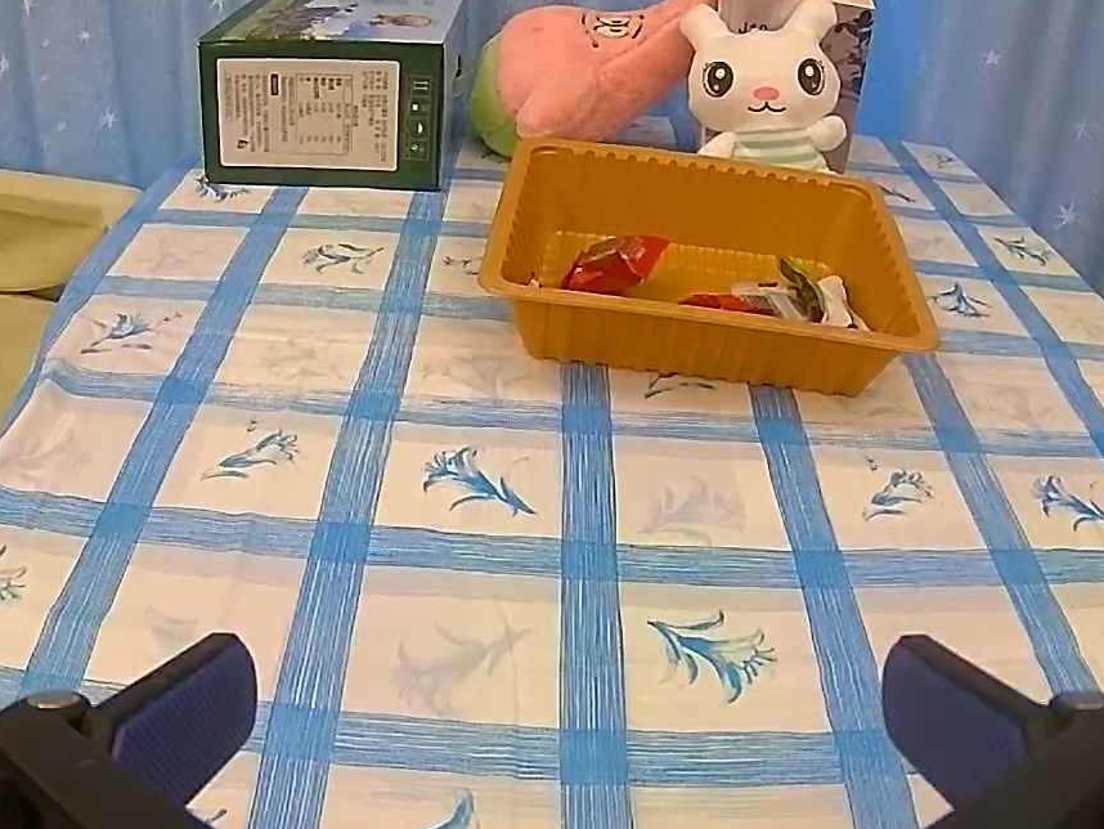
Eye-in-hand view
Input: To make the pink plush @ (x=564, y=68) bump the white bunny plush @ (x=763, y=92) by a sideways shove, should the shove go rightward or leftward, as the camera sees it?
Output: Rightward.
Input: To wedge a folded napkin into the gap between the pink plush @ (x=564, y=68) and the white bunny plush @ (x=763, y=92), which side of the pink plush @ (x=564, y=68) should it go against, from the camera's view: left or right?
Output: Right.
